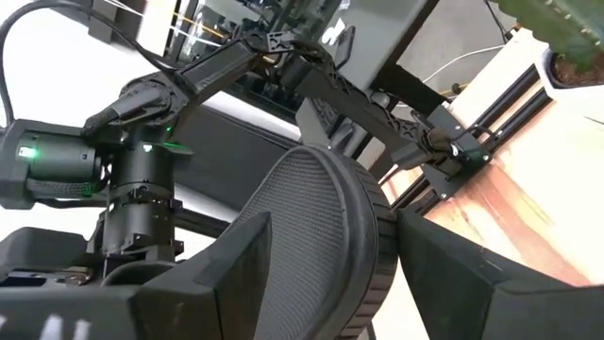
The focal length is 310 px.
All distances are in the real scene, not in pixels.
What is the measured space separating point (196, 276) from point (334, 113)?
0.98m

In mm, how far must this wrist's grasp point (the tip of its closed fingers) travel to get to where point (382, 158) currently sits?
773

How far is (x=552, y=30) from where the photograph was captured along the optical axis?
0.33 meters

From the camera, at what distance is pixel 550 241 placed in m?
0.44

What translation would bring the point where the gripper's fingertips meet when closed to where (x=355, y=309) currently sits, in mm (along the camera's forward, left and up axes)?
(-7, -6, -28)

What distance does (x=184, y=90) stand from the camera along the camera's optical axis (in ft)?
1.11

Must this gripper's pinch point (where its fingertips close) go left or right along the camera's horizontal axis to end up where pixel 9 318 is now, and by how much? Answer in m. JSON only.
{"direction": "left", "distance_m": 0.045}

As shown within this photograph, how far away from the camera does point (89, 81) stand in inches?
117.85

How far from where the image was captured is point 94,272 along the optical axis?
8.22 inches

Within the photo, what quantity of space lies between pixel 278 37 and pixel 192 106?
172 mm

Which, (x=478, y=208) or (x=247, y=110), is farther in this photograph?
(x=247, y=110)

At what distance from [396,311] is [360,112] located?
1.378 ft

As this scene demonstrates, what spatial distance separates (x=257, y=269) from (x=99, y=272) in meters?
0.19

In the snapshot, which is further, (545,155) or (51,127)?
(545,155)

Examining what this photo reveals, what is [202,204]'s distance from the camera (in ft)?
10.34

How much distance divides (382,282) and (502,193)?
0.53m

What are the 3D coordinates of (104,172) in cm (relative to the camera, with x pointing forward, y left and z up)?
(27.7, 18.6, -0.2)

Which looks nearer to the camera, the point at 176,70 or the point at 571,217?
the point at 176,70

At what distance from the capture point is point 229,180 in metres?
3.06

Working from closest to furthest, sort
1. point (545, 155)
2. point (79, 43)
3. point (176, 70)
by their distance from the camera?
point (176, 70) < point (545, 155) < point (79, 43)

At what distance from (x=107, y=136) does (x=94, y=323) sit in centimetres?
29.3

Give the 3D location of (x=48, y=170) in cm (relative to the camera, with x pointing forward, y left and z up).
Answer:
(24.8, 21.3, 0.0)

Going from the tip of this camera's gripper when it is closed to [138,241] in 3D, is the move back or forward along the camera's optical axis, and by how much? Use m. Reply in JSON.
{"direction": "forward", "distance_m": 0.138}

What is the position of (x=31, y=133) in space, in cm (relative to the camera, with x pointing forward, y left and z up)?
(25.2, 23.0, 3.1)

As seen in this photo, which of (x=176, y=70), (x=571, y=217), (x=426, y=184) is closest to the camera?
(x=176, y=70)

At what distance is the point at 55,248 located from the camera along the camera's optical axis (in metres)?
0.19

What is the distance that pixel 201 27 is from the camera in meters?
3.23
